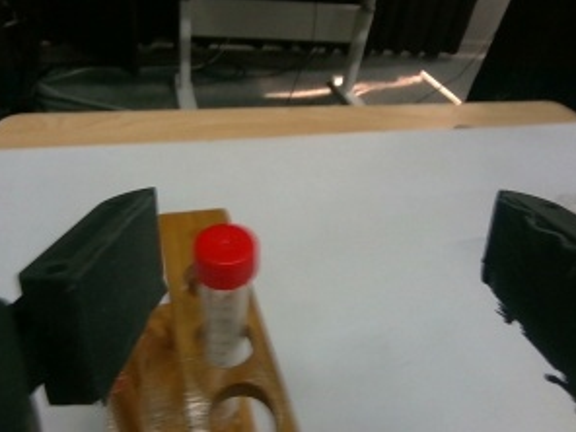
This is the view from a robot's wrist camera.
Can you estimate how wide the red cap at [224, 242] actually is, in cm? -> 1.9 cm
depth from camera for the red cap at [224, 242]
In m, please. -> 0.135 m
